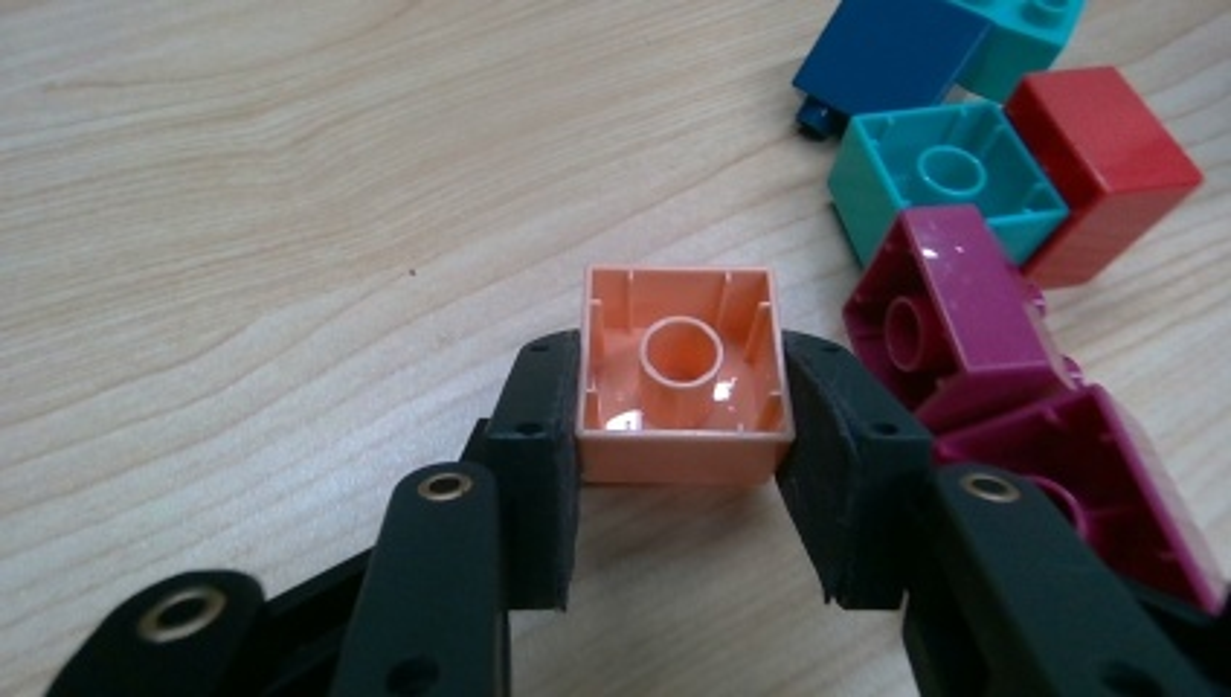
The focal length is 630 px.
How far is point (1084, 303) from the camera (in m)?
0.134
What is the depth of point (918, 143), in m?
0.132
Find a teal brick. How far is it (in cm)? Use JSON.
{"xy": [950, 172], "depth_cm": 12.8}
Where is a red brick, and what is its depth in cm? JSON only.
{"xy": [1101, 155], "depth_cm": 11.2}
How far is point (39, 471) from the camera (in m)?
0.115
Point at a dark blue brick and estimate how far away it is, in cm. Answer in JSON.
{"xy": [884, 50], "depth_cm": 13.9}
